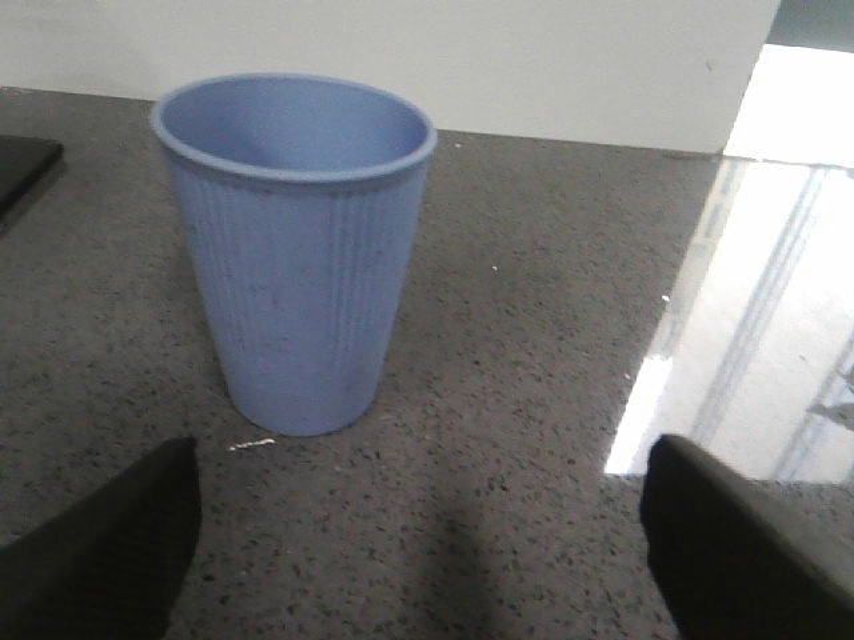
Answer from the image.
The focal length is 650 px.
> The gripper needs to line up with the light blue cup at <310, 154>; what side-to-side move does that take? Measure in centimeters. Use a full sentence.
Relative to the jaws, the side-to-side position of the light blue cup at <310, 154> is 4.3 cm to the left.
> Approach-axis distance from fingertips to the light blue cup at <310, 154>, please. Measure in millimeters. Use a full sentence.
Looking down the gripper's axis, the fingertips are behind the light blue cup at <310, 154> by 142 mm.
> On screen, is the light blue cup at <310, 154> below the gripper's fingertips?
No.
